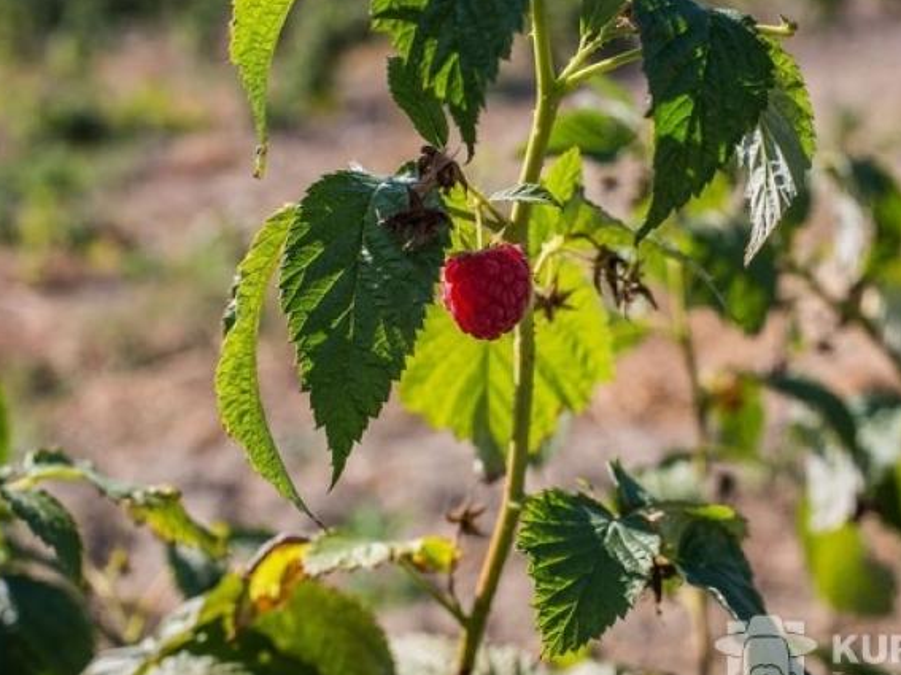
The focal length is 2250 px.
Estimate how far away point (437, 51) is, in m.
0.446
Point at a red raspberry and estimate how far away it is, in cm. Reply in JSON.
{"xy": [487, 289], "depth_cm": 48.8}
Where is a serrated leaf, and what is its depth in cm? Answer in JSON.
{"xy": [242, 359], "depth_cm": 48.6}
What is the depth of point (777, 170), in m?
0.492
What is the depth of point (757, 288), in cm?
72.4
